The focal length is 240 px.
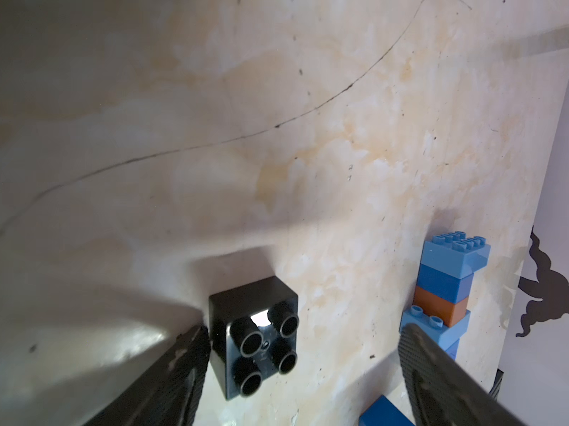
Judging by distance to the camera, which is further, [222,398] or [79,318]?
[222,398]

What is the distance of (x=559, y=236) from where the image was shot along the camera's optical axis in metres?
0.481

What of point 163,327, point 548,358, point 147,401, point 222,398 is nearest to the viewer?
point 147,401

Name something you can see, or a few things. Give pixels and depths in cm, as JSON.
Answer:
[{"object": "black square lego brick", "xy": [251, 339], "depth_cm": 9.0}]

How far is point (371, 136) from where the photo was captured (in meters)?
0.133

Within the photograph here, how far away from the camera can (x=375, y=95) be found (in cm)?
12.7

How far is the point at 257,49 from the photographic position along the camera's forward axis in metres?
0.088

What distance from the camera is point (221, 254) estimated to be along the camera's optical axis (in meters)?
0.098

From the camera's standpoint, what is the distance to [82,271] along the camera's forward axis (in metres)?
0.075

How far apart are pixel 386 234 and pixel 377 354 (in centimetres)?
9.7

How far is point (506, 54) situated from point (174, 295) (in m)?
0.348

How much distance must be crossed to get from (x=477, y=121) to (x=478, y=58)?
5.3cm

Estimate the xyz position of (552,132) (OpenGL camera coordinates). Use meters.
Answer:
(0.520, 0.146, -0.422)

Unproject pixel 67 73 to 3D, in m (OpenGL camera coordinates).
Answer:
(-0.055, 0.033, -0.064)

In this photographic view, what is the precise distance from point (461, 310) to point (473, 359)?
0.300 m

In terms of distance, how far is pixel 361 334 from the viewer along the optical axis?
0.170m

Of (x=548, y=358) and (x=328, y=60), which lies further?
(x=548, y=358)

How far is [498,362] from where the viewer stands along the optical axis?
58.7cm
